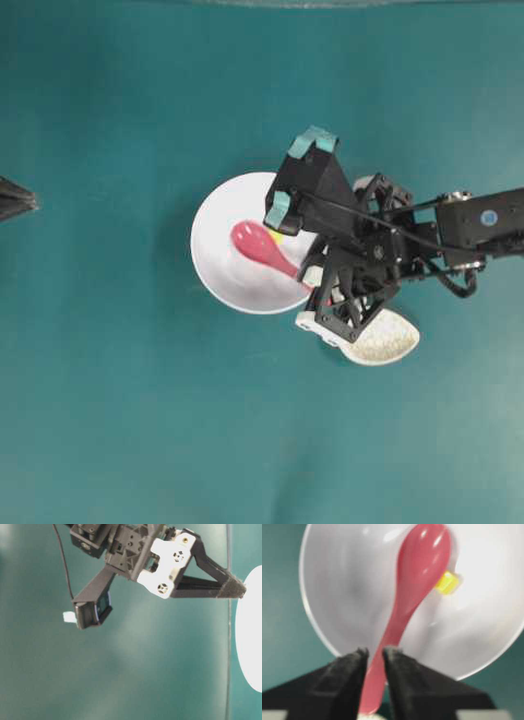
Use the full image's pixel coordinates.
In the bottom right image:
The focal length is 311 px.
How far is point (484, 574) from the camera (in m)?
0.23
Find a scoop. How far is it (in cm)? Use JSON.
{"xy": [425, 551], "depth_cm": 24.1}
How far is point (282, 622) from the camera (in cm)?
28.3
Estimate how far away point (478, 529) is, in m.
0.23
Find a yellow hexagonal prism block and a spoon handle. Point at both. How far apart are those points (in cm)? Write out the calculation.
Yellow hexagonal prism block: at (447, 582), depth ≈ 23.9 cm
Spoon handle: at (375, 685), depth ≈ 20.8 cm
Difference in the image plane ≈ 9.3 cm
Depth difference = 23.9 - 20.8 = 3.1 cm
Straight-line distance = √(difference in the image plane² + depth difference²) = √(9.3² + 3.1²) = 9.8 cm
